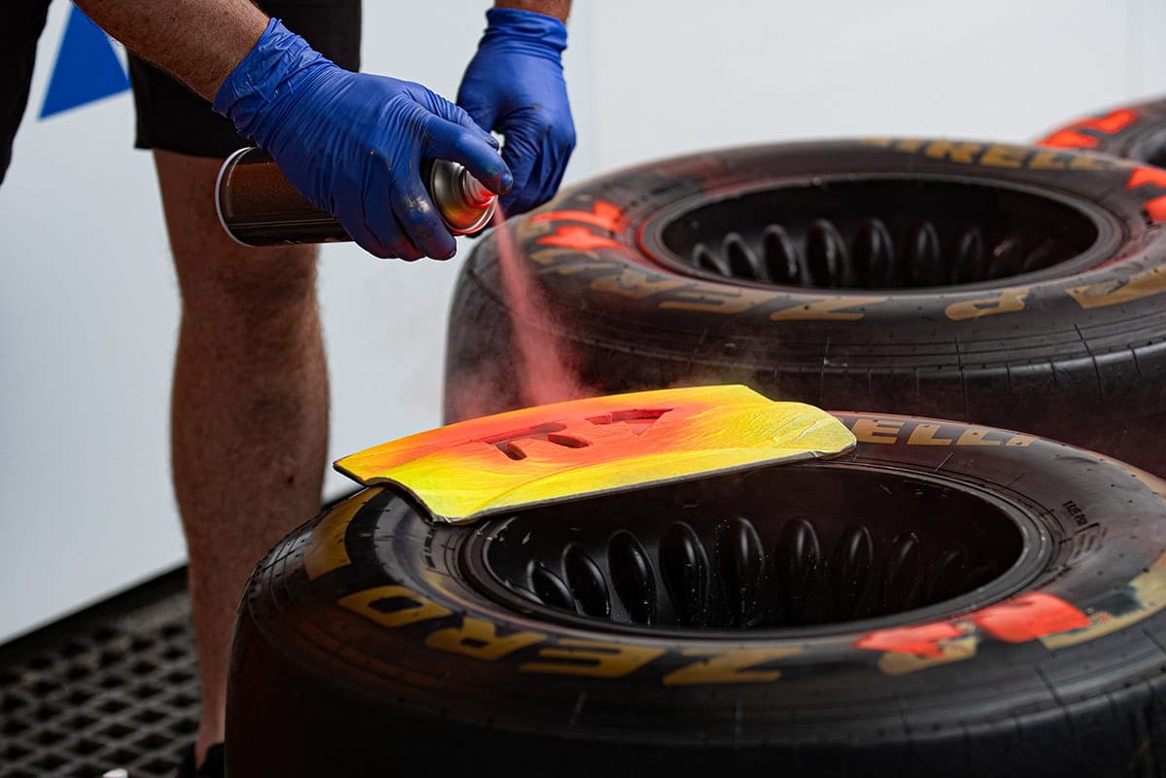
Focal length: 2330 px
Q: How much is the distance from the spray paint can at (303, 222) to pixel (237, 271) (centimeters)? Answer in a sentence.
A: The segment joining the spray paint can at (303, 222) and pixel (237, 271) has a length of 29.4 cm.
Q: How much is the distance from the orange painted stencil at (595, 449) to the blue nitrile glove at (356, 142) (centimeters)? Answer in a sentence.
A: The segment joining the orange painted stencil at (595, 449) and the blue nitrile glove at (356, 142) has a length of 24.2 cm.
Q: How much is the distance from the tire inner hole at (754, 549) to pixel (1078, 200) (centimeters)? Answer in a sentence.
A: The segment joining the tire inner hole at (754, 549) and pixel (1078, 200) has a length of 61.9 cm.
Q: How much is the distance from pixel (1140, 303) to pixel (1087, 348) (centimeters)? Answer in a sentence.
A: The segment joining pixel (1140, 303) and pixel (1087, 348) has a length of 6.6 cm.
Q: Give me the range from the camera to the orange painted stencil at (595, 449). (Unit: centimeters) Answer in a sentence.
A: The camera sees the orange painted stencil at (595, 449) at a depth of 146.5 cm.
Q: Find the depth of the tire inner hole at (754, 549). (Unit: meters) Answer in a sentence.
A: The camera sees the tire inner hole at (754, 549) at a depth of 1.445 m.
